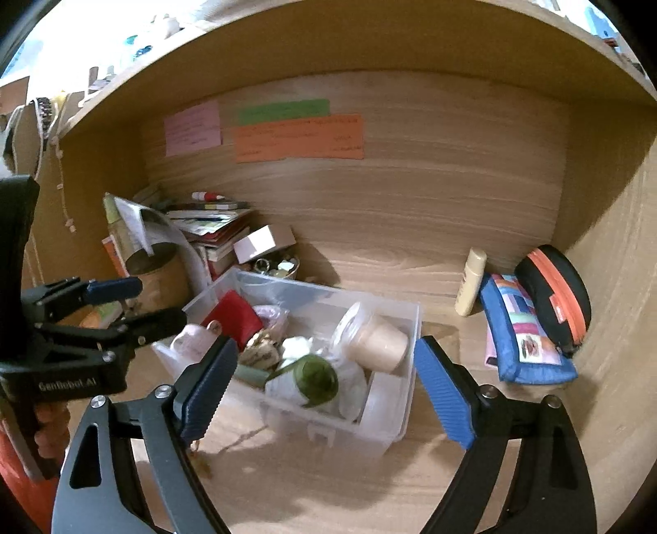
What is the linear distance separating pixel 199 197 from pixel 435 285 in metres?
0.438

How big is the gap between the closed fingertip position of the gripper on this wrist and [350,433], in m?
0.084

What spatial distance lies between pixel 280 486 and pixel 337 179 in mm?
377

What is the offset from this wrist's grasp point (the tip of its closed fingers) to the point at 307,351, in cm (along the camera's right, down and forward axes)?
(-1.8, 3.9, 11.0)

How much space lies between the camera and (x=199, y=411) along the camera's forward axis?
2.69 inches

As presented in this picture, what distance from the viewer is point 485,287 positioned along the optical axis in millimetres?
309

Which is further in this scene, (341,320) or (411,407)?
(341,320)

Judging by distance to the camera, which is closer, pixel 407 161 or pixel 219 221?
pixel 407 161

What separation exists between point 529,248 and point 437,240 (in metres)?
0.160

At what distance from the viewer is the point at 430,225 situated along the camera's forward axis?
0.343 metres

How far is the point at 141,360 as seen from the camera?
280 mm

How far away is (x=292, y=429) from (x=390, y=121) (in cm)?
37.4

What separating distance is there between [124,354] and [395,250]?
36.2cm

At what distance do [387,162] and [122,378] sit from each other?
0.356 m

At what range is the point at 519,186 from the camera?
0.267m

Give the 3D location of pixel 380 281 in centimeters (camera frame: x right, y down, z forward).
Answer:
(9.1, 1.4, 41.1)

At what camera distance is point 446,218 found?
0.330m

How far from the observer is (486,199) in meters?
0.296

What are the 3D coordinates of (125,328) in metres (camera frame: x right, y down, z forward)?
(-0.106, 0.029, 0.102)

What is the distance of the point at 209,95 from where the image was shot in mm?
309

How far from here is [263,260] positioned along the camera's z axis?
367 mm

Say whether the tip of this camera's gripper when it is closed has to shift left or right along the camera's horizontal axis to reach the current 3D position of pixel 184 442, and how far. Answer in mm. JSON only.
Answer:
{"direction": "left", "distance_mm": 43}

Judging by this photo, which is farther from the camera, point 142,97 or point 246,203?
point 246,203

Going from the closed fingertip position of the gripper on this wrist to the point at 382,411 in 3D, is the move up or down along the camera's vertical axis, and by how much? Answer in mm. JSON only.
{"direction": "down", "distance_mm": 68}

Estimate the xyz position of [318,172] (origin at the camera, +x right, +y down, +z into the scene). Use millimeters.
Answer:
(-9, -147, 352)
